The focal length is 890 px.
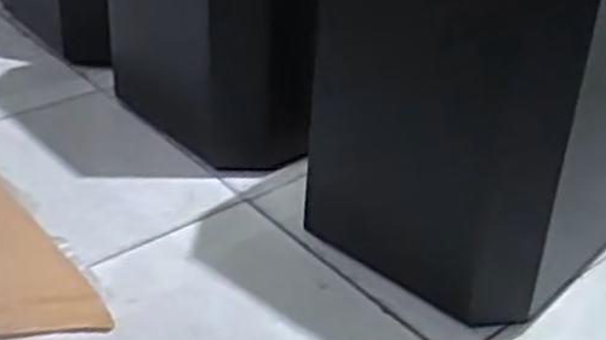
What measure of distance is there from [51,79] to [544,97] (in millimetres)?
925

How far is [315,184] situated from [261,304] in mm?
156

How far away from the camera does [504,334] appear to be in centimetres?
105.2

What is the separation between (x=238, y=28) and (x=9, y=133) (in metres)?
0.412

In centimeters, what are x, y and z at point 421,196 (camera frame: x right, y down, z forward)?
(13.2, 3.0, 98.6)

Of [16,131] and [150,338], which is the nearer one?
[150,338]

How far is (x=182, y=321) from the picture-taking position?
106.6cm

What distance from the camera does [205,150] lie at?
129.5 cm

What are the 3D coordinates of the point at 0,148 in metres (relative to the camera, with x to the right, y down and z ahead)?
(-0.421, -0.034, 1.337)

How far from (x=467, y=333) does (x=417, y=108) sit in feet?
0.939

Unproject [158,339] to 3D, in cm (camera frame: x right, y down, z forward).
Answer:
(-15.7, 18.7, 104.5)

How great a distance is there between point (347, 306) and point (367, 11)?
0.365 m

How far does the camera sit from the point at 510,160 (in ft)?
2.904

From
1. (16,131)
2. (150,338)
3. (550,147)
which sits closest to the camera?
(550,147)

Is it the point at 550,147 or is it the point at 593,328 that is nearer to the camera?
the point at 550,147

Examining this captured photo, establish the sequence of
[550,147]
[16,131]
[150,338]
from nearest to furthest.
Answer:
1. [550,147]
2. [150,338]
3. [16,131]

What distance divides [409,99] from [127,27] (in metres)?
0.563

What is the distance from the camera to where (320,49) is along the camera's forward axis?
101.6 cm

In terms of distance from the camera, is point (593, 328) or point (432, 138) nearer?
point (432, 138)

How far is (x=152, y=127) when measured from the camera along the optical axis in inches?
55.06

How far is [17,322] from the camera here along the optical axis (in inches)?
21.96

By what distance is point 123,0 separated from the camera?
133.4cm

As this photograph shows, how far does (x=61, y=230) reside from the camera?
1.182m
